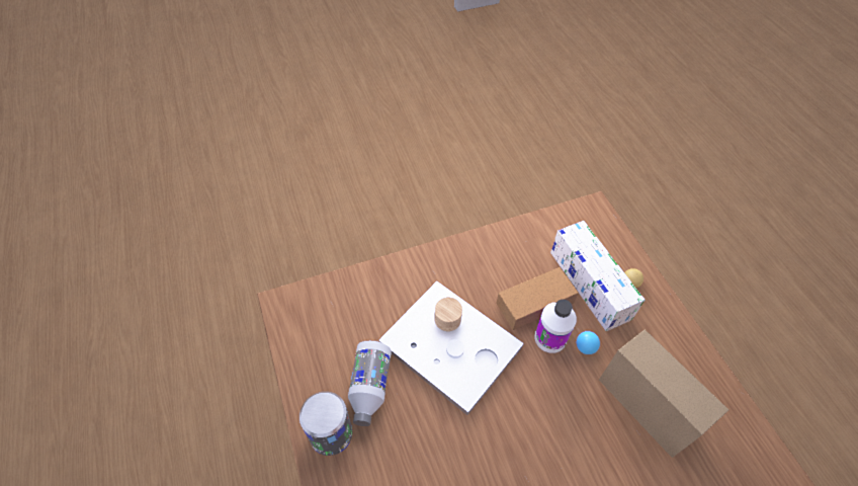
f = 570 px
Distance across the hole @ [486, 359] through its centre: 4.3 cm
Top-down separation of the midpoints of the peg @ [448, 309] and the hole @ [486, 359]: 10.9 cm
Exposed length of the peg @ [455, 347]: 1.0 cm
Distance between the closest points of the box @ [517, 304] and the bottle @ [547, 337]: 1.5 cm
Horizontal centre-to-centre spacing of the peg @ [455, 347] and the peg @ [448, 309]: 6.6 cm
